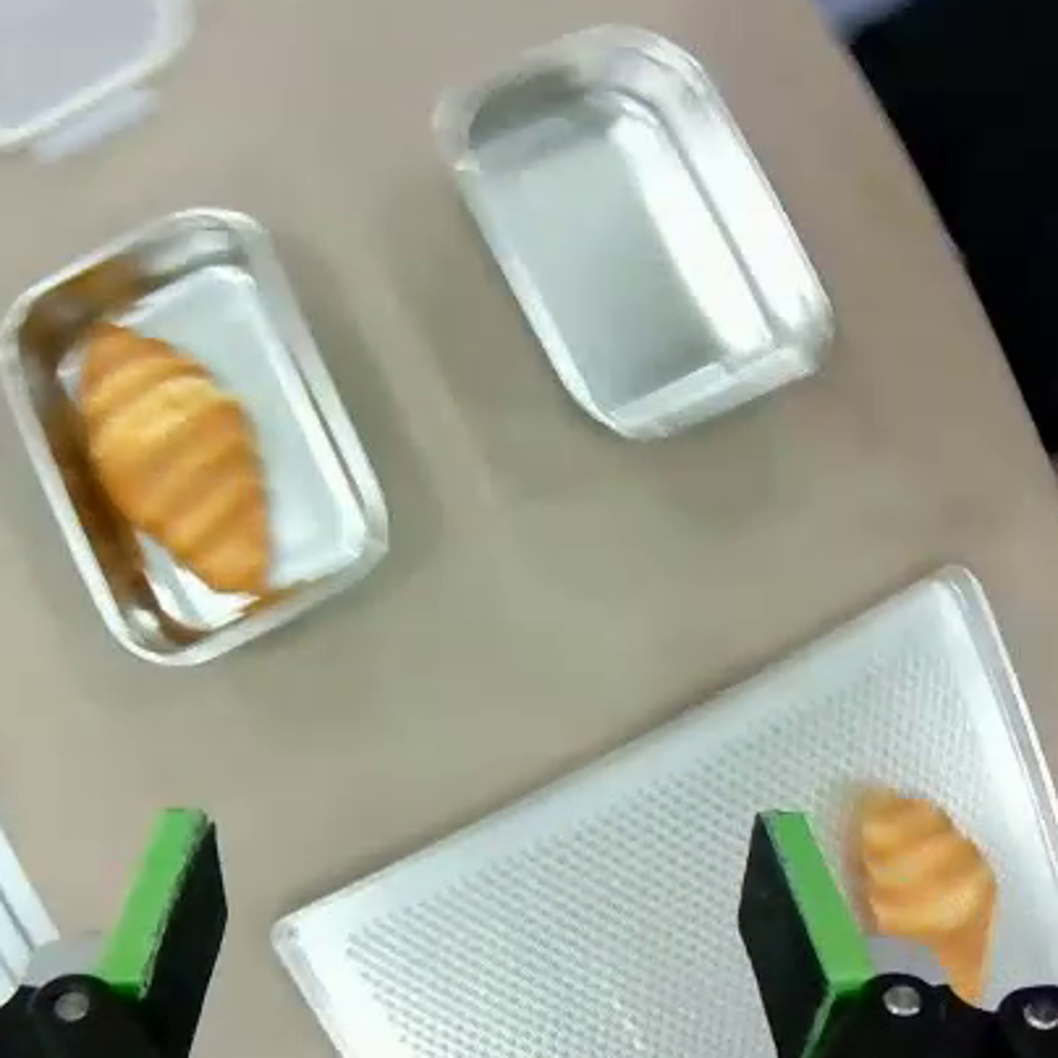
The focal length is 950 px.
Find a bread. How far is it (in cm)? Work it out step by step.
Position in the image: (174, 454)
Edge pixels: (100, 478), (253, 440)
Apparent span = sqrt((253 - 100)^2 + (478 - 440)^2) = 158 px
Real span: about 7.3 cm
Distance = focal length * real span / apparent span = 950 * 7.3 / 158 = 43.9 cm
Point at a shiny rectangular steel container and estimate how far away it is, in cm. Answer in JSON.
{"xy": [197, 284], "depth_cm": 43.9}
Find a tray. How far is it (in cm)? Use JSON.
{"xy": [535, 991], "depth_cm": 45.2}
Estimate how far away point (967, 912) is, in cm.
41.4
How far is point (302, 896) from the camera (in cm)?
44.8
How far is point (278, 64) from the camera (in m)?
0.448
